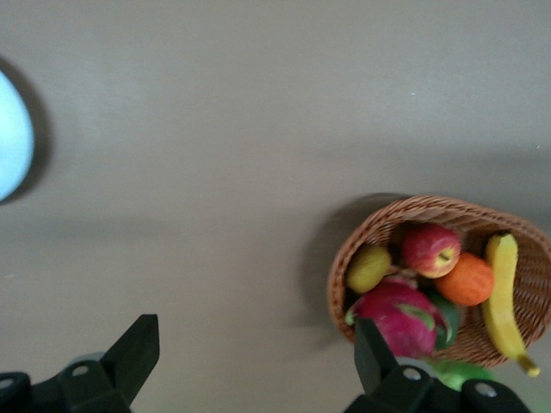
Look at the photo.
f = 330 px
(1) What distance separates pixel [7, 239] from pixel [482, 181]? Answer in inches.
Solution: Around 26.3 inches.
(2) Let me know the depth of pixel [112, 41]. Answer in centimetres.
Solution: Roughly 39.4 centimetres.
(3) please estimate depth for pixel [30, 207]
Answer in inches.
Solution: Approximately 17.1 inches.
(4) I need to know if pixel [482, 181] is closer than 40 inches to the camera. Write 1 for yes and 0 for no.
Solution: 1
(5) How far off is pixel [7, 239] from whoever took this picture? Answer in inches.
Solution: The depth is 17.4 inches.
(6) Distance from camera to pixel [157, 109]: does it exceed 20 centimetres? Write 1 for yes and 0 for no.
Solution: 1
